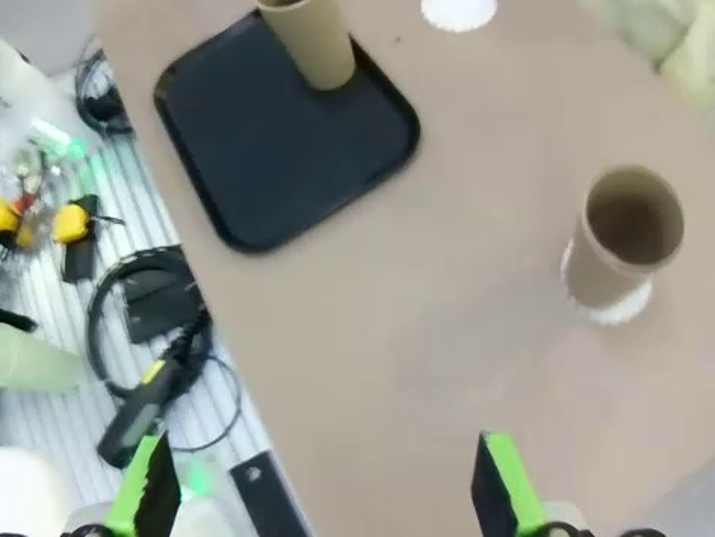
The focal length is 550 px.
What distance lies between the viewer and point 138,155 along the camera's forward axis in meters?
0.881

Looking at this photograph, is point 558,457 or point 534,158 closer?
point 558,457

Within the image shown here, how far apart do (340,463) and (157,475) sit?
0.421m

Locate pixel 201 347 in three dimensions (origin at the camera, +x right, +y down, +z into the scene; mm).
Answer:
(-216, 109, 737)

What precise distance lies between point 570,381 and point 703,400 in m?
0.146

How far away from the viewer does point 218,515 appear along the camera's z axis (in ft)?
2.165

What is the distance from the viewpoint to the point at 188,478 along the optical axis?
0.674 m

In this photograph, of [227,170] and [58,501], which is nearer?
[58,501]

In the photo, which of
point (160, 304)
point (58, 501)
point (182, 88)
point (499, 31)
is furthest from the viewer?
point (160, 304)

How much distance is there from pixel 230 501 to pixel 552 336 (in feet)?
1.527

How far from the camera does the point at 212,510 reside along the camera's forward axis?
66.1 centimetres

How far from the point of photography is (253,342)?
22.54 inches

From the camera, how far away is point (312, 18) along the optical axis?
1.710 ft

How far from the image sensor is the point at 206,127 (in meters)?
0.678

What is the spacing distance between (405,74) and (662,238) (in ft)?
1.200

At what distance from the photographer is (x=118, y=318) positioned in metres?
0.784

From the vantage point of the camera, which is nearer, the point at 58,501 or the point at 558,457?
the point at 58,501

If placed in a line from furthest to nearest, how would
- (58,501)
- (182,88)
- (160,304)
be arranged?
1. (160,304)
2. (182,88)
3. (58,501)

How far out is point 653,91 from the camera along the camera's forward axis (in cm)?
56.5

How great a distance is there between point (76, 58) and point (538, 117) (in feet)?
7.237

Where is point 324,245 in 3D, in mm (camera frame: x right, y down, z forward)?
(-36, -24, 591)

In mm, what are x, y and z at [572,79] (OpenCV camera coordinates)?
(255, -223, 590)

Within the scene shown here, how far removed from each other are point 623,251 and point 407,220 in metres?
0.226
